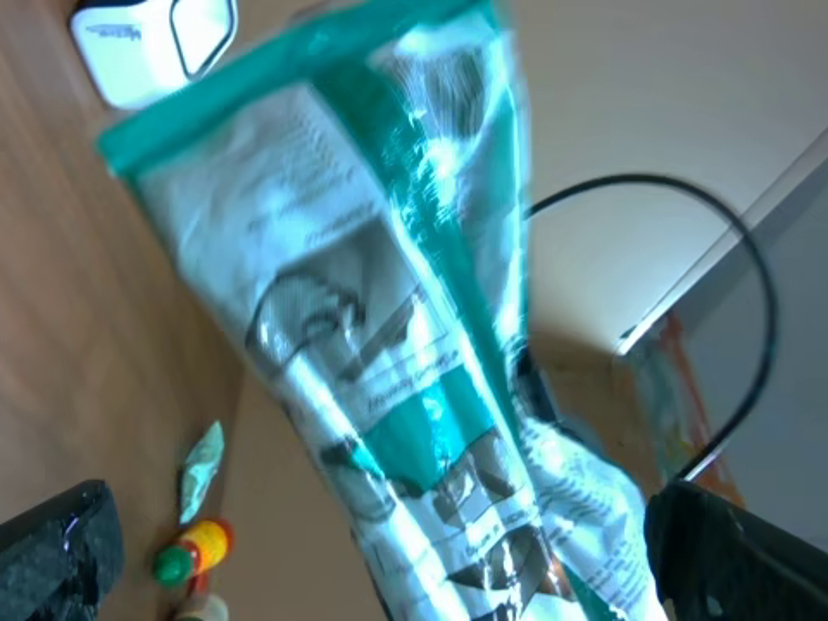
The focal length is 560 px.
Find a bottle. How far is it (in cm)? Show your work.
Pixel: (195, 552)
Edges: (179, 536), (207, 569)
Apparent size = √((207 - 179)² + (569 - 536)²) = 43 px
Physical size ≈ 5.2 cm
Depth = focal length · physical size / apparent size = 560 · 5.2 / 43 = 67.7 cm
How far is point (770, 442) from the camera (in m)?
2.142
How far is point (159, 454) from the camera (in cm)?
61.2
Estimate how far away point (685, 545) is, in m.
0.088
